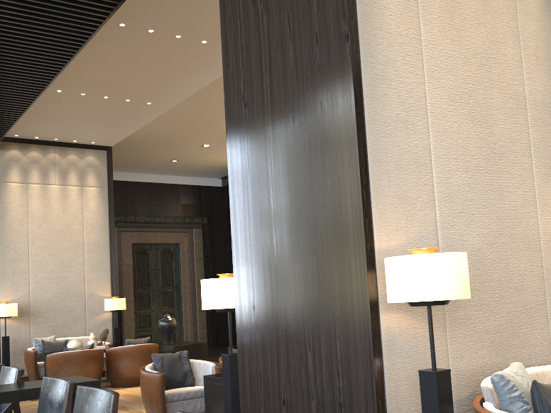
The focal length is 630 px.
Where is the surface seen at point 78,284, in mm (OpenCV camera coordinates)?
(-3522, 1402, 11139)

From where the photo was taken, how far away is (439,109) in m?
3.61

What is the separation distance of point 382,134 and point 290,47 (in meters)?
0.79

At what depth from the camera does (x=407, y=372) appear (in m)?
3.16

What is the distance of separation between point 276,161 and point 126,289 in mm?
11775

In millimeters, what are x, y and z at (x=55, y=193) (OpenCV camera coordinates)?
(-3926, -232, 11164)

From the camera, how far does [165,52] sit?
25.1 feet

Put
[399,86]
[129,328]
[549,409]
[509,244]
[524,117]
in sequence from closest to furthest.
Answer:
[549,409] → [399,86] → [509,244] → [524,117] → [129,328]

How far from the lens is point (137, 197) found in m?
15.3

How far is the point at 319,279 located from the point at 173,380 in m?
3.15

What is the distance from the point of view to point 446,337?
3375 mm

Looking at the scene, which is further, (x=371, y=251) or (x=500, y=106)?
(x=500, y=106)

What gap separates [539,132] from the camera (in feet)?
13.6

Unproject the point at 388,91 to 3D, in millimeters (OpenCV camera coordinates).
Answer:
(598, -609, 3382)

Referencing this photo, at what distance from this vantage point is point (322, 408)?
10.8ft

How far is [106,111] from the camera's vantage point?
9.75 m

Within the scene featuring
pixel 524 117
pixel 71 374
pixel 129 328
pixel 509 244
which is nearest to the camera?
pixel 509 244

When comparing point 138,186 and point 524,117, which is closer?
point 524,117

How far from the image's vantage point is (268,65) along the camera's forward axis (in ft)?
12.6

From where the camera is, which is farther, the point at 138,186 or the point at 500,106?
the point at 138,186

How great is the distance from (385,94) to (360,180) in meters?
0.54

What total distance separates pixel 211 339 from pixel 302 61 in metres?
13.1

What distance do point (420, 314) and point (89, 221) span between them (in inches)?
361
